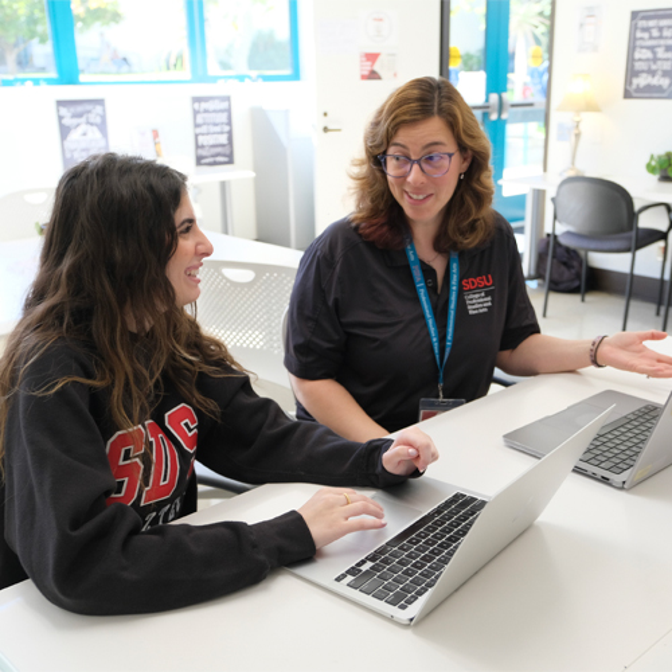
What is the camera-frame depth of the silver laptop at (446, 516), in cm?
92.2
